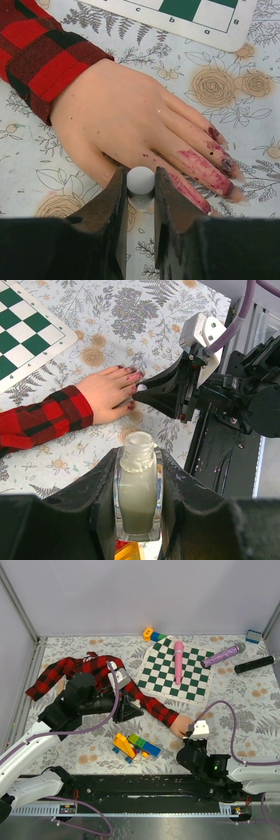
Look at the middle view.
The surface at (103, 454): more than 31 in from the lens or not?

No

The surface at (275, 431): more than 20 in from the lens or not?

No

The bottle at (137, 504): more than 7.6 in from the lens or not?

No

